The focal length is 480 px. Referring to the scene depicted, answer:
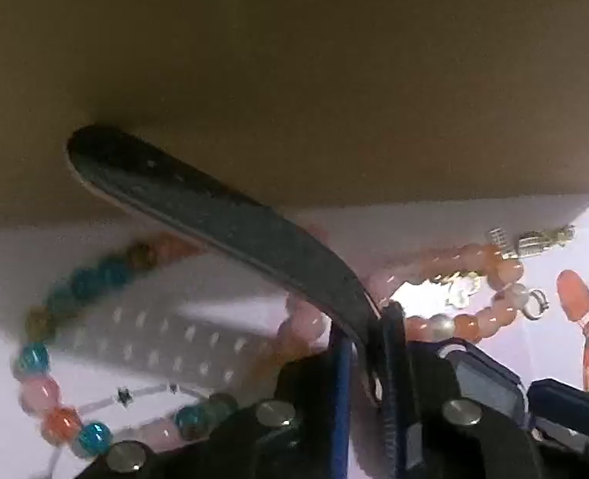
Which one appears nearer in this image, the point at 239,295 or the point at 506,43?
the point at 506,43

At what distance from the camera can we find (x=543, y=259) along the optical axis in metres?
0.17

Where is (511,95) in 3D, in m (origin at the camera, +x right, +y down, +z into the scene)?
(0.051, -0.034, 0.101)

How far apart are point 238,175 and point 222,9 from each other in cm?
6.0

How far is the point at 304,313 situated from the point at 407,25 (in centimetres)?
9.1

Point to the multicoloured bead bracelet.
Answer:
[64, 384]

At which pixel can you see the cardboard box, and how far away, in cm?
(281, 35), 7.4 cm

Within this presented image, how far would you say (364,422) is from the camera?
13.5 centimetres

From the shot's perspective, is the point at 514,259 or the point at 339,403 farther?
the point at 514,259

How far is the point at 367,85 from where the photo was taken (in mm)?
92

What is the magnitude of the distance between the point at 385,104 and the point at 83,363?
0.10 metres

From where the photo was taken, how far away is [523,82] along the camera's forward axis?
0.10m

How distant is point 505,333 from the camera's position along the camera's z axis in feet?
0.52

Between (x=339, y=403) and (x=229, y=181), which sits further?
(x=229, y=181)

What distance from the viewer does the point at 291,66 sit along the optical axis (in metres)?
0.08

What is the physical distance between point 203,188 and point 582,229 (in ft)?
0.57

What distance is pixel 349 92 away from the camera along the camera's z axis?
9.3cm

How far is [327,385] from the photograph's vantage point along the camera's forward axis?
9.1 centimetres

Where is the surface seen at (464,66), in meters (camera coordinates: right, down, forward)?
(0.034, -0.035, 0.088)
